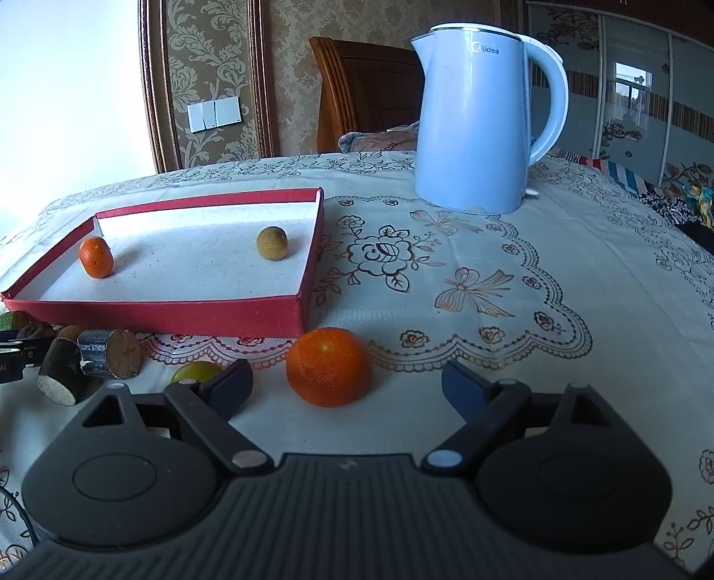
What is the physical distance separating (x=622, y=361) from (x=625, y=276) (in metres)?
0.14

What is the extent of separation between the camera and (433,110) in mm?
354

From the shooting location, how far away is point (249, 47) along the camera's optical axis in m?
0.85

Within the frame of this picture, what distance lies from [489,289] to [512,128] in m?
0.22

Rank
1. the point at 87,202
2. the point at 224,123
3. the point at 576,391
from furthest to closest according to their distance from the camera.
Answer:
the point at 224,123 → the point at 87,202 → the point at 576,391

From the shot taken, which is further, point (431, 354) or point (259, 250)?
point (259, 250)

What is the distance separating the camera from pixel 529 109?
327mm

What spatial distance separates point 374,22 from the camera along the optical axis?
1.17 m

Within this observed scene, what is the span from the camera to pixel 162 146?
810mm

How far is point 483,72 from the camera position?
0.29 meters

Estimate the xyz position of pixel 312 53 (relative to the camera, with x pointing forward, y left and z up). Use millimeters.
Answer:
(1059, 127, 880)

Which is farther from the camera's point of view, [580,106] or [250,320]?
[580,106]

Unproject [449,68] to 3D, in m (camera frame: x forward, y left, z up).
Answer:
(0.309, -0.119, 0.244)

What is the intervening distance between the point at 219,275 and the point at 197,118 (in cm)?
83.8

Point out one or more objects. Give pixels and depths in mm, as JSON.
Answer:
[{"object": "pale blue kettle", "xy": [472, 120], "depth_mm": 325}, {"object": "tan fruit", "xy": [272, 243], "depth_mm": 271}, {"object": "tray", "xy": [178, 318], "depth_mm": 196}]

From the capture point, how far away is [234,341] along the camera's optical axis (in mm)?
206

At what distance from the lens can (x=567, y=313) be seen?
210mm

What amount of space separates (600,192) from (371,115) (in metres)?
0.98
